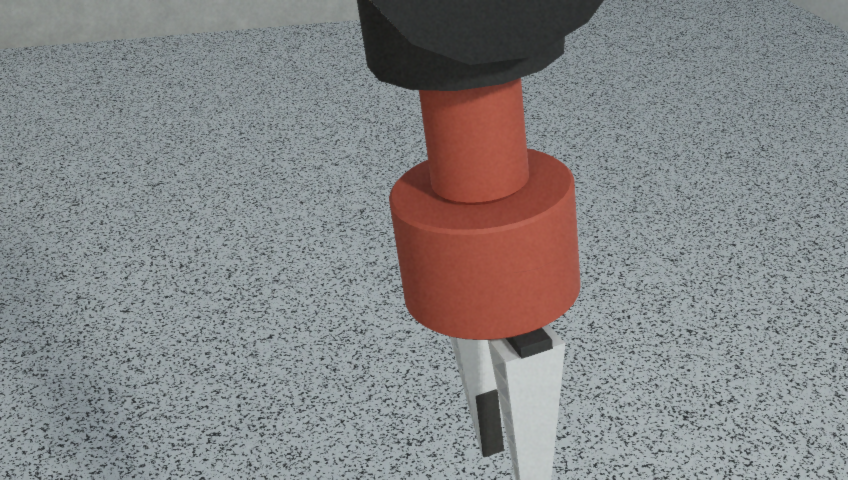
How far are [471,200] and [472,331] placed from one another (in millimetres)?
58

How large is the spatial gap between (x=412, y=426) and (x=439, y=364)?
19.3 centimetres

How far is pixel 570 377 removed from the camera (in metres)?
2.014

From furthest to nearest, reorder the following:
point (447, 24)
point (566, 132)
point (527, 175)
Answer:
point (566, 132) → point (527, 175) → point (447, 24)

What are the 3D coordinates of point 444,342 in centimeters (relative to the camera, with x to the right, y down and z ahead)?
(4.1, 20.3, 211.8)

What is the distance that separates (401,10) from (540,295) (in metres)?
0.153

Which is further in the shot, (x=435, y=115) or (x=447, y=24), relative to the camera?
(x=435, y=115)

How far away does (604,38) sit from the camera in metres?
3.749

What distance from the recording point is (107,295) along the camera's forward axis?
7.479ft

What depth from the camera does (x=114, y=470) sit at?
70.63 inches

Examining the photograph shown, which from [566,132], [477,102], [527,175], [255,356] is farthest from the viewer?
[566,132]

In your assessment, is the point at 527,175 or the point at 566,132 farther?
the point at 566,132

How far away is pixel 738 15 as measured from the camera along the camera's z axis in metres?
3.971

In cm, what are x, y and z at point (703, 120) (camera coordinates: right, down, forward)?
(80.9, -34.6, 309.7)

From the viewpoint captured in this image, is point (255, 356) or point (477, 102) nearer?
point (477, 102)

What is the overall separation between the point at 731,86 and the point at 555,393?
3030mm

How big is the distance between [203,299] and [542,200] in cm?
188.0

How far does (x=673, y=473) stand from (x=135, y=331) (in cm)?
108.6

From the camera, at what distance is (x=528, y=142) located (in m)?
2.968

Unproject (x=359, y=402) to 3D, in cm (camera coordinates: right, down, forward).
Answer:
(-11.8, 29.6, 195.1)

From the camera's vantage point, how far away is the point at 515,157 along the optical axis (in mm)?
458

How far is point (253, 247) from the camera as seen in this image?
2.458 m

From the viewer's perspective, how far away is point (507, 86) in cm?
44.1
